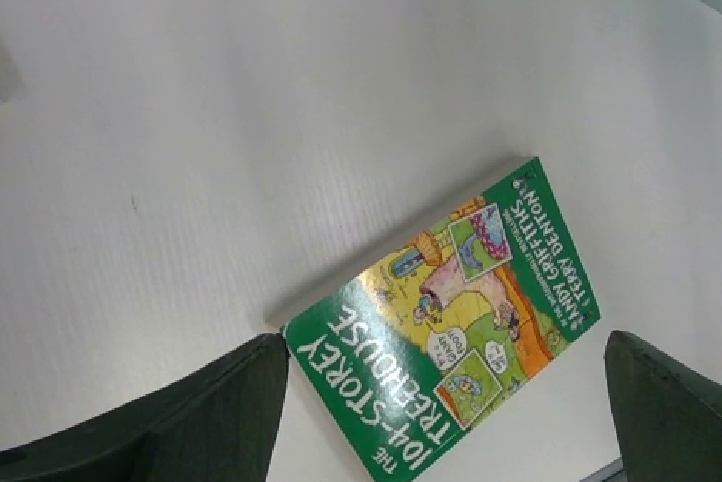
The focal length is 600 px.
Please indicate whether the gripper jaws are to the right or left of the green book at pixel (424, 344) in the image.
Right.
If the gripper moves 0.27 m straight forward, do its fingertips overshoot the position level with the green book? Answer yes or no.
Yes.
